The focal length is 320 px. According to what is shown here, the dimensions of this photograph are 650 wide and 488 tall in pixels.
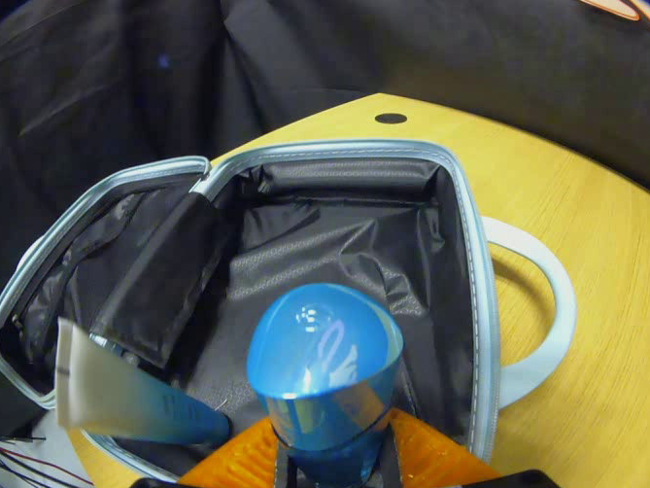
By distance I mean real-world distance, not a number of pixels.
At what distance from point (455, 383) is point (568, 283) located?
4.31 inches

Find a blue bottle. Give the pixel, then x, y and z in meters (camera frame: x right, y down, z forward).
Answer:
(325,358), at (0.000, 0.031, 0.070)

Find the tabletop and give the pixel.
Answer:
(637, 310)

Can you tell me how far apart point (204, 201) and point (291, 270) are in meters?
0.10

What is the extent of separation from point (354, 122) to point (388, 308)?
43.3cm

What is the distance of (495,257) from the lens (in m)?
0.26

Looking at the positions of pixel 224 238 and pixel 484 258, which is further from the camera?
pixel 224 238

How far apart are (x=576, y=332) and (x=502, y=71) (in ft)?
1.52

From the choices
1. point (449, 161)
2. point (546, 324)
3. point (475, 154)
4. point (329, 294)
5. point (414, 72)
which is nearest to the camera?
point (329, 294)

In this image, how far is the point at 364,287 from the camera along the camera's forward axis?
23.7 centimetres

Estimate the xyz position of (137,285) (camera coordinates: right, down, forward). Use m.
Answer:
(-0.124, 0.027, 0.178)

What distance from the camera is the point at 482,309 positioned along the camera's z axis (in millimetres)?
142

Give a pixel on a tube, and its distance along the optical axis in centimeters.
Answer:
(132, 398), 10.2 centimeters

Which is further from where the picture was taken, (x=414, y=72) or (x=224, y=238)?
(x=414, y=72)

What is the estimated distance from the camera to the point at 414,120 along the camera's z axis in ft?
1.66

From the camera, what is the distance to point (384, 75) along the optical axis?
57.0cm

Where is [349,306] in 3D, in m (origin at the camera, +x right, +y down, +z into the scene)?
(0.006, 0.019, 0.081)

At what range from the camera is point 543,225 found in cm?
27.6

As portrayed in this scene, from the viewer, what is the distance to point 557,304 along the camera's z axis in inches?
6.00

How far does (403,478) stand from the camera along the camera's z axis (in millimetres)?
69
